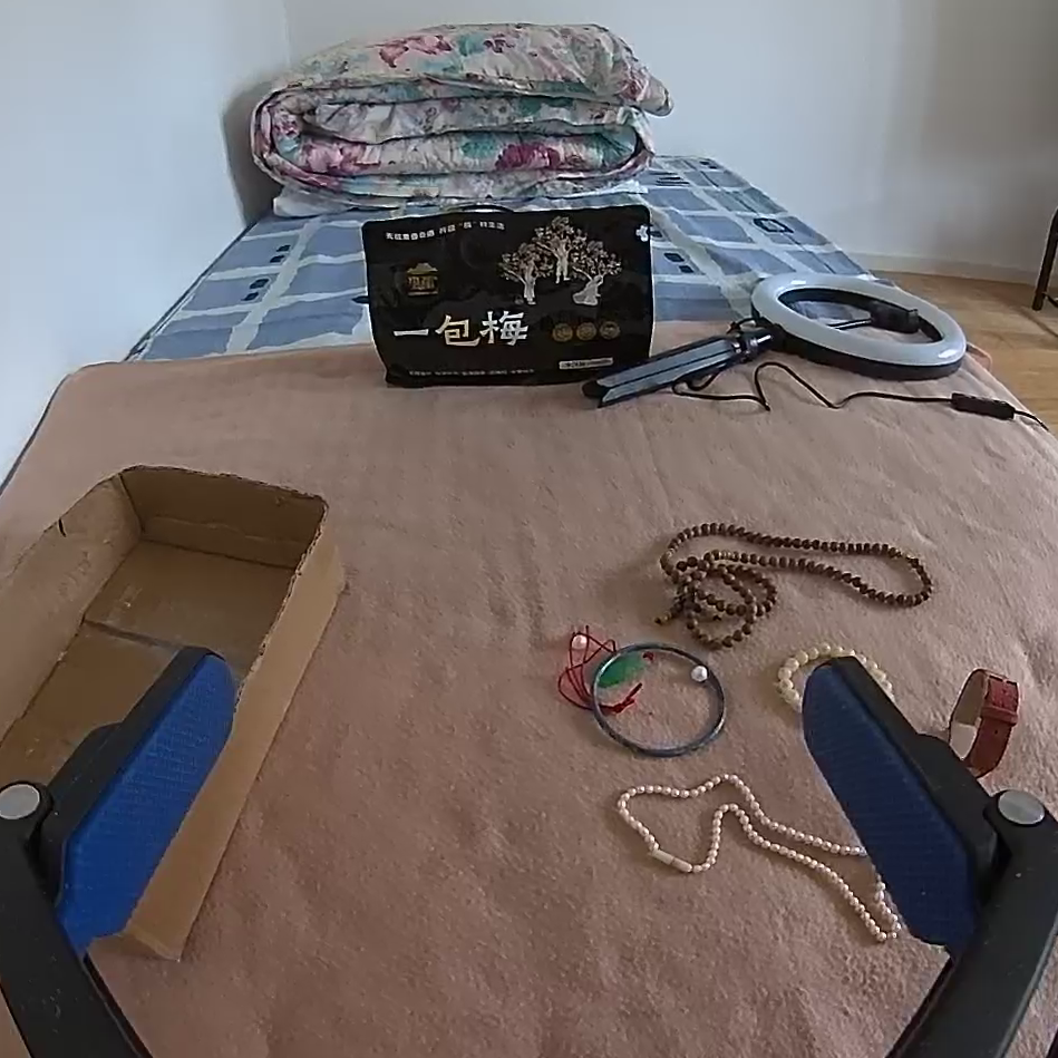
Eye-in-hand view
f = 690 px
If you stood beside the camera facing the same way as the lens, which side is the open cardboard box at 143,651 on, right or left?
Left.

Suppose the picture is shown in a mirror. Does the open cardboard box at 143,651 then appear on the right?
Yes.

